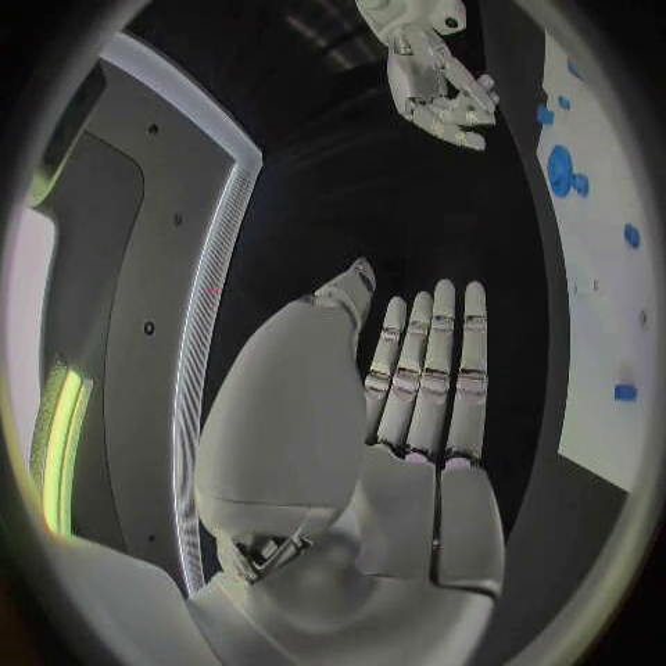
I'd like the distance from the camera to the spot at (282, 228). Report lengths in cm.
101.8 centimeters
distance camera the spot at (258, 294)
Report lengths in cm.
96.8 centimeters
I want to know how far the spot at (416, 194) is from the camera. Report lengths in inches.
24.9 inches
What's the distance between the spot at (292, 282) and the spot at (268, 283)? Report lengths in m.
0.178 meters
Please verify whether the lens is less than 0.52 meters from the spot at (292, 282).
no
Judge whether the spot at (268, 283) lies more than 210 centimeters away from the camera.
no
